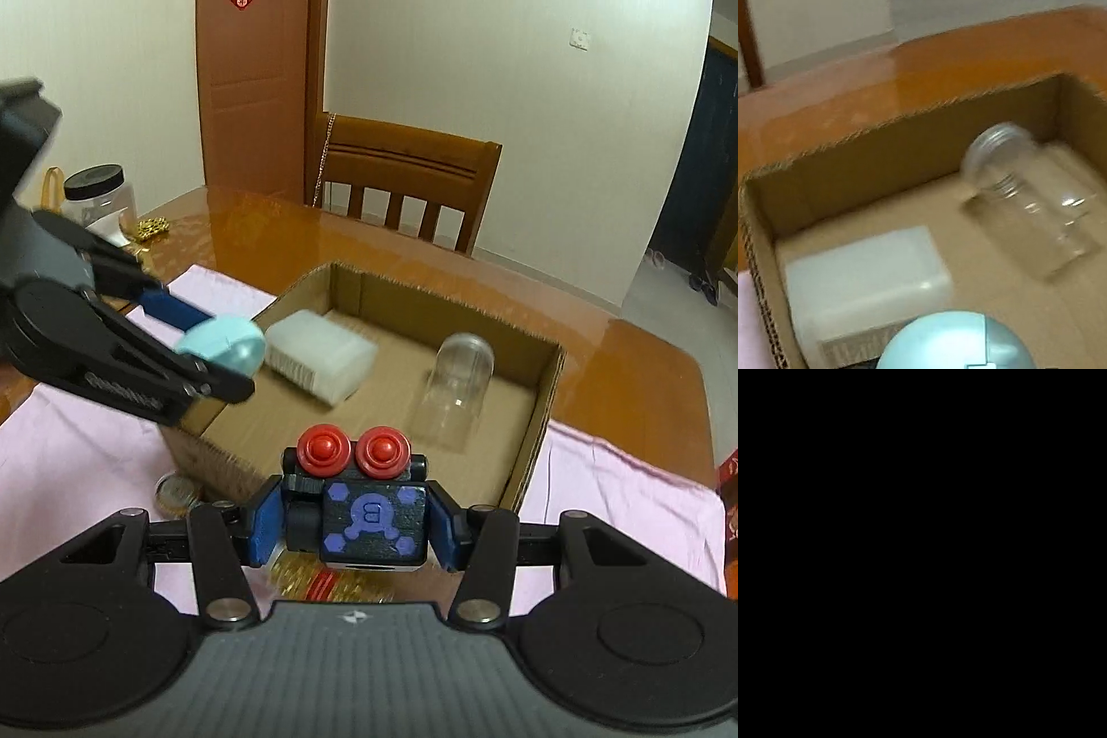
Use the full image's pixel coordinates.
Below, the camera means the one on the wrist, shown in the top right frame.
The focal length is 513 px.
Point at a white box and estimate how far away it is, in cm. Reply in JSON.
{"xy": [871, 302], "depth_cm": 24.6}
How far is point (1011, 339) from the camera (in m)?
0.143
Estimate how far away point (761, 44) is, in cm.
179.4
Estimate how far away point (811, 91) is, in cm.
48.2
